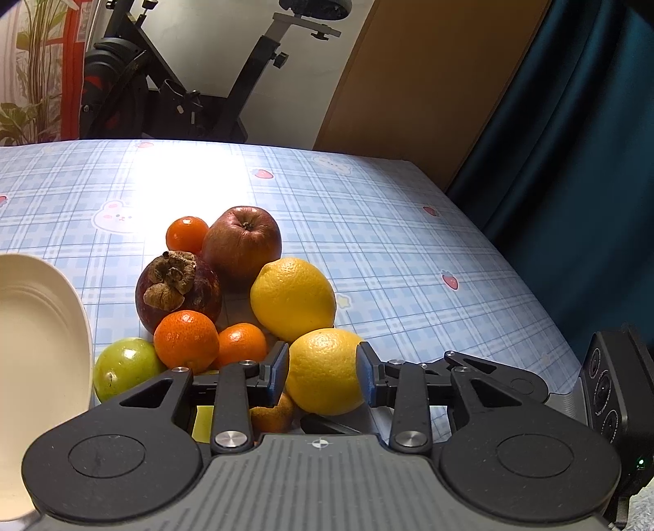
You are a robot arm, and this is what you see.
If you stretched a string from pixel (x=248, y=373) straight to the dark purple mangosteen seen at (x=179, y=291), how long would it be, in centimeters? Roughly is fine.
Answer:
Approx. 8 cm
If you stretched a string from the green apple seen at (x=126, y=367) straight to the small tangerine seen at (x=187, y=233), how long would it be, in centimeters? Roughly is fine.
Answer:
Approx. 11 cm
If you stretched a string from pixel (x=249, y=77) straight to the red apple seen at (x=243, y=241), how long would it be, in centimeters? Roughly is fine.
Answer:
Approx. 81 cm
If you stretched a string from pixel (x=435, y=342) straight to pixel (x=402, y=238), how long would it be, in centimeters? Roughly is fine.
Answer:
Approx. 15 cm
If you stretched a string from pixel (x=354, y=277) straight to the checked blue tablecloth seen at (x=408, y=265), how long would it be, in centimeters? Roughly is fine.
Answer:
Approx. 8 cm
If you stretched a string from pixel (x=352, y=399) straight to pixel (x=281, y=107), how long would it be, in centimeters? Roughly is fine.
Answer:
Approx. 119 cm
